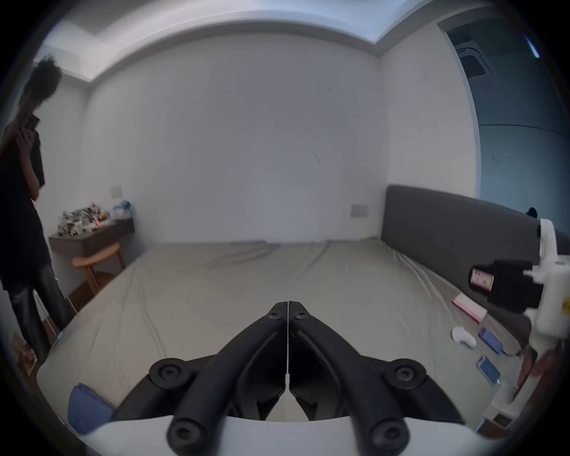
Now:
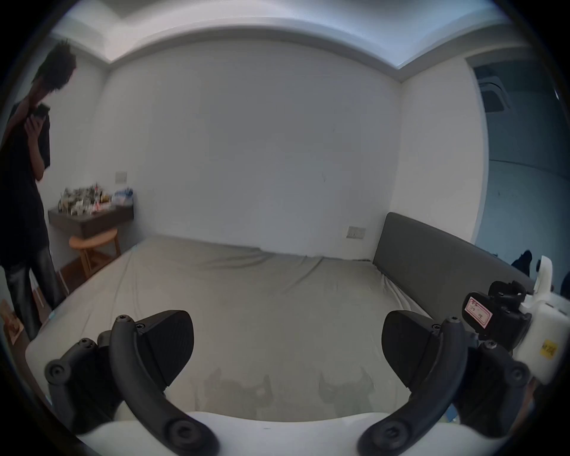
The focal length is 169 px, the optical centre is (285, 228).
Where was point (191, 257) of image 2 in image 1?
[196, 259]
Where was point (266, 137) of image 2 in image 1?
[254, 129]
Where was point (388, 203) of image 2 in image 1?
[385, 177]
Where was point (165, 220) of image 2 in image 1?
[166, 227]
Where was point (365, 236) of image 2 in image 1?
[368, 213]
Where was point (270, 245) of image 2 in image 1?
[274, 236]
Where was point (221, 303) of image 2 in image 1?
[232, 297]
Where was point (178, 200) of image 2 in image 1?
[176, 206]
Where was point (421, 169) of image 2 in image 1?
[413, 138]
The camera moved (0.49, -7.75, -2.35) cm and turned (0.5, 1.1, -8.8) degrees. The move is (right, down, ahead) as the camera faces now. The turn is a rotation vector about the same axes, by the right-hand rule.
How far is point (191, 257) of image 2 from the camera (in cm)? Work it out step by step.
In image 1: (196, 259)
Lens distortion: too large to triangulate
Depth by eye ≈ 101.5 cm
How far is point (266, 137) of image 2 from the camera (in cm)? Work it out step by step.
In image 1: (254, 129)
Lens distortion: too large to triangulate
Depth by eye ≈ 111.2 cm
